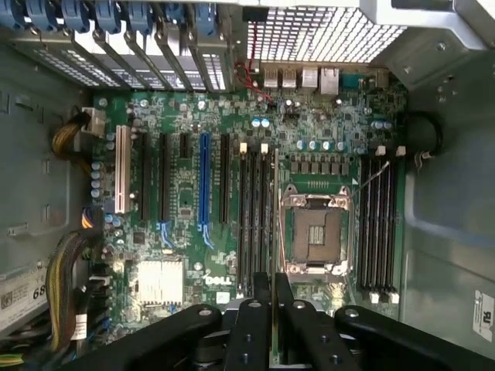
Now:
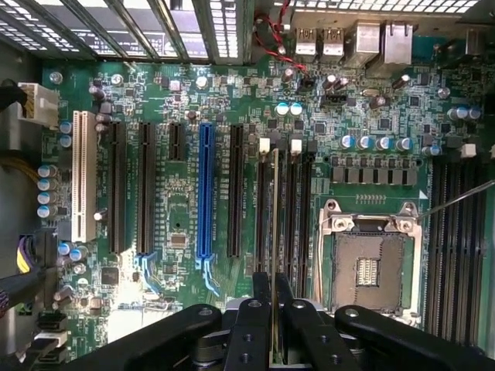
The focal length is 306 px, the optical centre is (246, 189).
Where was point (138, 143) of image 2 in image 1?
[158, 146]
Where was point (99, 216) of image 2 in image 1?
[133, 196]
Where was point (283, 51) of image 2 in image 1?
[256, 84]
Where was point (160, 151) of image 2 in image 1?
[173, 151]
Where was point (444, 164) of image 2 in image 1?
[368, 159]
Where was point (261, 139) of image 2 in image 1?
[241, 143]
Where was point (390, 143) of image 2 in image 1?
[330, 145]
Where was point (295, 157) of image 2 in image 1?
[265, 155]
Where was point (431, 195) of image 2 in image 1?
[360, 181]
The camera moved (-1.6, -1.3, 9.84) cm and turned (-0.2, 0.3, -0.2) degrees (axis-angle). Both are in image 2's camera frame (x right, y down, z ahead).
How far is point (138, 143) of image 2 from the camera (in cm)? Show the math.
In image 1: (158, 146)
Lens distortion: small
Corrected for the turn = (158, 146) rotated by (0.2, -0.3, 0.2) degrees = (156, 145)
Disparity in x = 156 - 138 = 18 px
Pixels from centre = 156 - 246 = -90 px
Depth = (focal length × move right - pixels from centre × move ahead) / disparity = (306 × (-1.6) - (-90) × 9.84) / 18 = (-489.6 - (-885.6)) / 18 = 396 / 18 = 22.0 cm
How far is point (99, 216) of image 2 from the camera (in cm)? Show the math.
In image 1: (133, 196)
Lens distortion: small
Corrected for the turn = (133, 196) rotated by (0.2, -0.3, 0.2) degrees = (131, 195)
Disparity in x = 131 - 99 = 32 px
Pixels from centre = 131 - 246 = -115 px
Depth = (focal length × move right - pixels from centre × move ahead) / disparity = (306 × (-1.6) - (-115) × 9.84) / 32 = (-489.6 - (-1131.6)) / 32 = 642 / 32 = 20.1 cm
